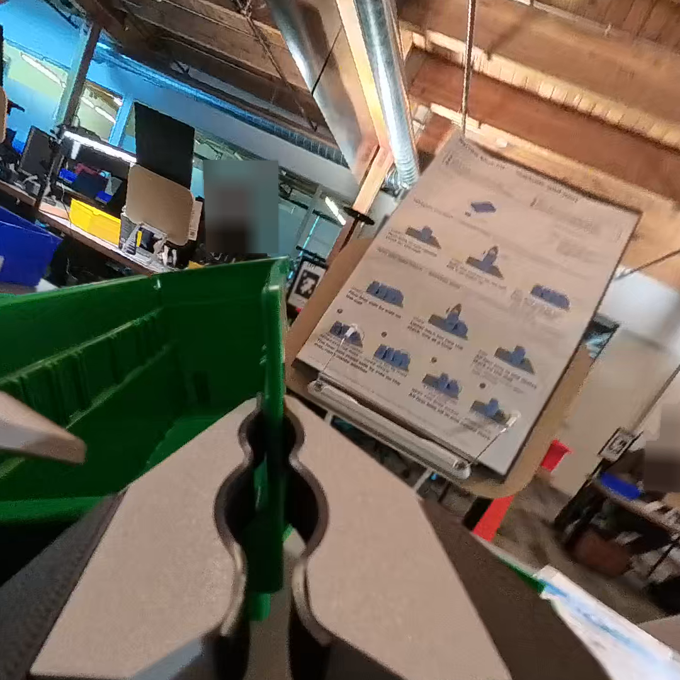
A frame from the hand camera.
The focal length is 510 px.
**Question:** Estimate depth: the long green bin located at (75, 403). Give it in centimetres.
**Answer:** 20.2cm

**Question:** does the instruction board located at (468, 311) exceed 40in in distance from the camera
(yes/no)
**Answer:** no

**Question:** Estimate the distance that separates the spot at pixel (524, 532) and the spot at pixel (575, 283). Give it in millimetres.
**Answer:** 4146mm

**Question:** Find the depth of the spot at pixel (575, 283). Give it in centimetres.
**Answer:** 71.6cm

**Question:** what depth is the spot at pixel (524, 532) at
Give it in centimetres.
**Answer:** 427.7cm

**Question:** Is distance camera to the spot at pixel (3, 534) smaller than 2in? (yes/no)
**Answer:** no

